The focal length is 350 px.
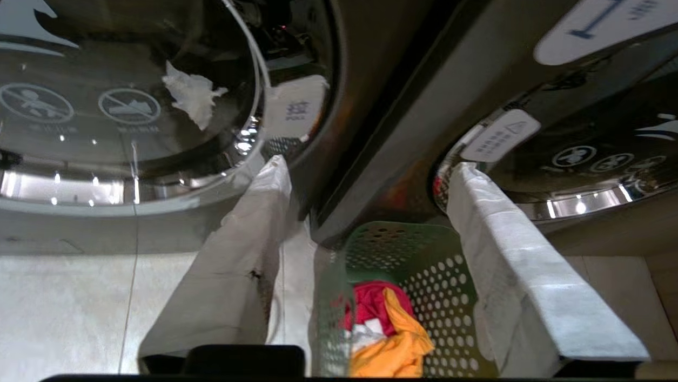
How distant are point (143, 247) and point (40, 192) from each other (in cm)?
30.9

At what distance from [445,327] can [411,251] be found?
185mm

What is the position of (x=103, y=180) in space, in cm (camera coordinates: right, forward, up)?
(-32.3, 47.8, 1.5)

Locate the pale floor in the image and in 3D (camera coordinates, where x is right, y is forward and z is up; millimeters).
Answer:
[74, 304], at (-563, 737, -241)

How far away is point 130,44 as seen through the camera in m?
0.297

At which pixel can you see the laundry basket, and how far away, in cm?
[424,255], 80.4 cm

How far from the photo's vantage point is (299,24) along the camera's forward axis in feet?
0.943

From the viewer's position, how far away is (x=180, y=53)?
314 millimetres

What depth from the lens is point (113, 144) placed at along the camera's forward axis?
1.379 feet

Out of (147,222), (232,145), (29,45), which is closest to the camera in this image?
(29,45)

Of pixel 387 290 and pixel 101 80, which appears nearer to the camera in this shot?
pixel 101 80

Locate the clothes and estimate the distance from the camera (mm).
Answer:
(387, 331), 748 mm

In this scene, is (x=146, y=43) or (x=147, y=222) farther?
(x=147, y=222)

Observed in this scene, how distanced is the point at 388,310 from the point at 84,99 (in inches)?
25.83

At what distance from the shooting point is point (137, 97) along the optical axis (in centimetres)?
35.6

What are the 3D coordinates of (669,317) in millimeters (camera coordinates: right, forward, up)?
(1078, 1139, -413)

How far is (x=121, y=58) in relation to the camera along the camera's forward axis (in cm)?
31.0

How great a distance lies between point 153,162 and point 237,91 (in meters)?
0.187

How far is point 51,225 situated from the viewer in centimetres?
57.7

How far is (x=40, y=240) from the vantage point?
0.641 m
